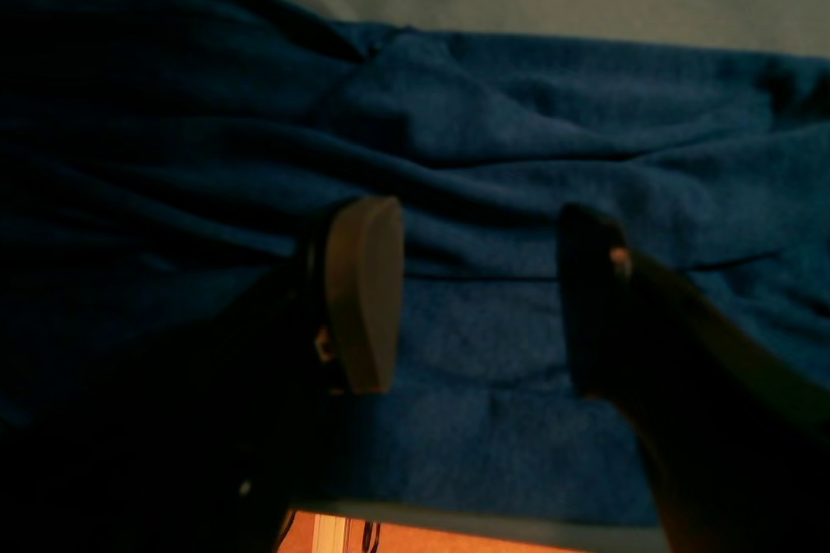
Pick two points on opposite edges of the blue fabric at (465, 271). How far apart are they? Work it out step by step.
Real span ≈ 21.0 cm
Opposite edges: (437, 506), (494, 35)
Span in the image = √((494 - 437)² + (506 - 35)²) = 474 px
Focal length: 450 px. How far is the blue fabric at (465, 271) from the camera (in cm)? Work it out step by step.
Depth = focal length × real span / span in the image = 450 × 21.0 / 474 = 19.9 cm
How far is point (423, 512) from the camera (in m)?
0.192
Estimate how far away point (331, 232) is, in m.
0.081
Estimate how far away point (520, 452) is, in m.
0.186
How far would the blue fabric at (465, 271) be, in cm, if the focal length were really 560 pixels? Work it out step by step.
Depth = focal length × real span / span in the image = 560 × 21.0 / 474 = 24.8 cm
